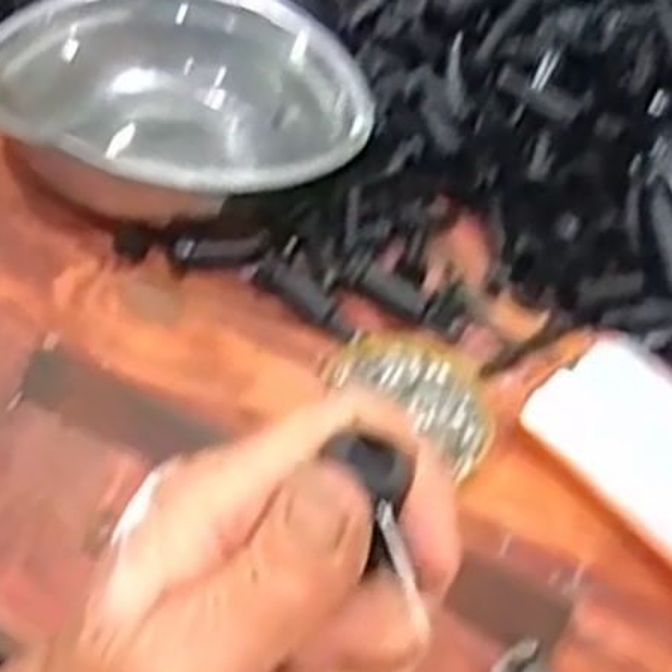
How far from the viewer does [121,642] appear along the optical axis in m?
0.243

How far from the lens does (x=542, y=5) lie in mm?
727

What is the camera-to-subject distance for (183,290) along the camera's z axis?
622mm

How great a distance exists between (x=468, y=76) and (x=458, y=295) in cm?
14.9

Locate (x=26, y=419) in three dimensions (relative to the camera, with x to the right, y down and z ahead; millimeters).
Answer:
(-150, 41, 560)

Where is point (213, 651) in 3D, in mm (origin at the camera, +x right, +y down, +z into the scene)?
(-26, 64, 246)

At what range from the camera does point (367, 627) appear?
26.2cm

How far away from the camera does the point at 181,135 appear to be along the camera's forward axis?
0.699 meters

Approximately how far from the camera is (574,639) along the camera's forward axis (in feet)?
1.772

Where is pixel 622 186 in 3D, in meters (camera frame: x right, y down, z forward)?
(0.159, -0.085, 0.671)

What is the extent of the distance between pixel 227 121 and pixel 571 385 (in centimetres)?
23.8

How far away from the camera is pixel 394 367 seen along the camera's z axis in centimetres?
60.2

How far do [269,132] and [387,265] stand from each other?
0.398ft

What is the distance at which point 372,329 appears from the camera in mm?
613

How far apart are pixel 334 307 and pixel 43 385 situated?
0.154 metres

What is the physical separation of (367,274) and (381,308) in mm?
20

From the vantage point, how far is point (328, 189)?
0.650 meters
